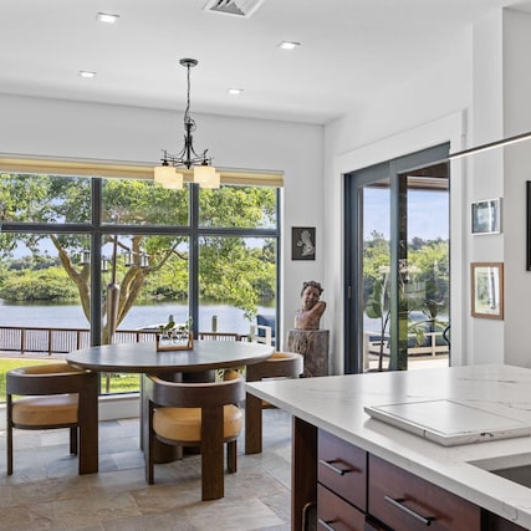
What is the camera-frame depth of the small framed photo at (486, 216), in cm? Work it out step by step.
Edge pixels: (486, 200), (486, 234)
Physical size across the view ~ 18.9 cm
Apparent size = 234 - 200 = 34 px
Focal length ~ 650 px
Distance = focal length * physical size / apparent size = 650 * 18.9 / 34 = 361.3 cm
